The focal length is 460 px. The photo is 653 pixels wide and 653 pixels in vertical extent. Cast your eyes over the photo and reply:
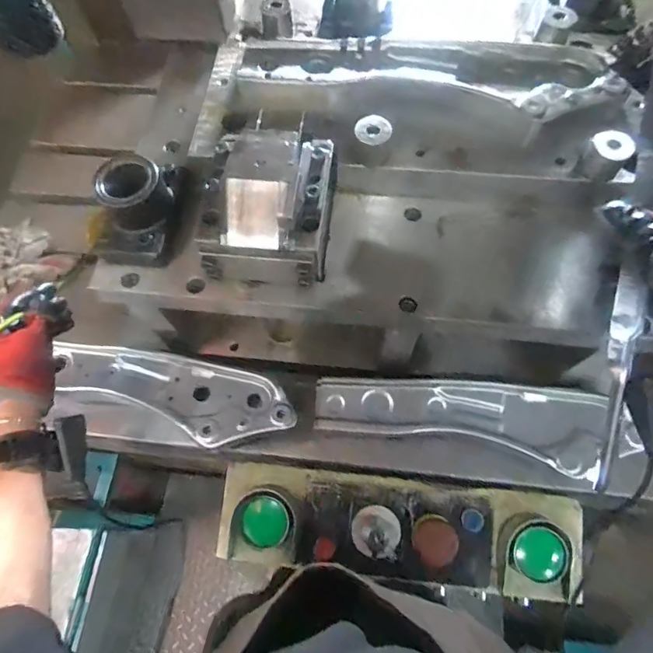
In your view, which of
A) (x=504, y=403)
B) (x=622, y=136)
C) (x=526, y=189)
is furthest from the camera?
(x=504, y=403)

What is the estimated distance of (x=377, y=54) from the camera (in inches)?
22.55

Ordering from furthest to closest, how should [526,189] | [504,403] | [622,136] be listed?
1. [504,403]
2. [526,189]
3. [622,136]

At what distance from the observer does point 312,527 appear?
2.110ft

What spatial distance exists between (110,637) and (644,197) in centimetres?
142.2

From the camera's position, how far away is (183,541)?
1282mm

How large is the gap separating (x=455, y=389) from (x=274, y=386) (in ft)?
0.834

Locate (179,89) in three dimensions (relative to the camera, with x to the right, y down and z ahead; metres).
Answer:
(-0.219, -0.354, 0.686)

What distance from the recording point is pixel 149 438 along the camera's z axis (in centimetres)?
67.4

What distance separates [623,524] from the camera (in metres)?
0.582

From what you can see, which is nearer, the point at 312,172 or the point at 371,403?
the point at 312,172

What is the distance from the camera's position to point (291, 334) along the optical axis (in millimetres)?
686

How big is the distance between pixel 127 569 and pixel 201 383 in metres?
0.854

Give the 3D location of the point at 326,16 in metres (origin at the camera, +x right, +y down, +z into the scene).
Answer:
(0.001, -0.410, 0.609)

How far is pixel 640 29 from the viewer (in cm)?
56.5

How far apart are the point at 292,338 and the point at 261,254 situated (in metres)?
0.228

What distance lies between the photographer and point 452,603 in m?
0.669

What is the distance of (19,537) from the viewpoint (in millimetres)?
427

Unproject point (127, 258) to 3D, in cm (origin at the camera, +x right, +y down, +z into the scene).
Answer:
(-22.6, -7.7, 52.4)

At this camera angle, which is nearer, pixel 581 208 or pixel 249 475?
pixel 581 208

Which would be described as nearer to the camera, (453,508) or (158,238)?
(158,238)

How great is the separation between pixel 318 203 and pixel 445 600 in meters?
0.587

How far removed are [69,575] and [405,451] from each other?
2.756 feet
